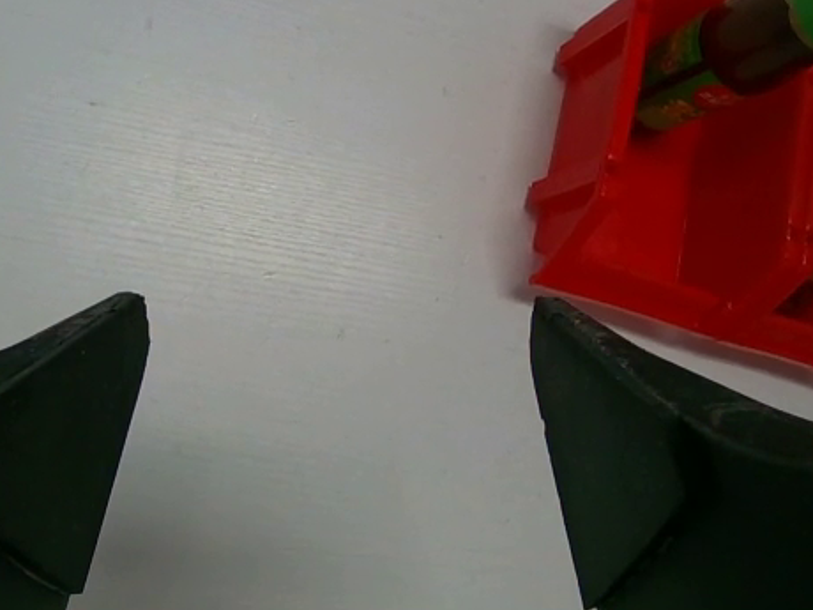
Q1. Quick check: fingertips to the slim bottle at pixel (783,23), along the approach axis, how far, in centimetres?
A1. 19.0 centimetres

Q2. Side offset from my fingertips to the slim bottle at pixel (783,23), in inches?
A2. right 7.7 inches

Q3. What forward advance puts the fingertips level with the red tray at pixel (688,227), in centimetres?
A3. 19.2 centimetres

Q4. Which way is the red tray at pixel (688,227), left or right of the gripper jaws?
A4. right

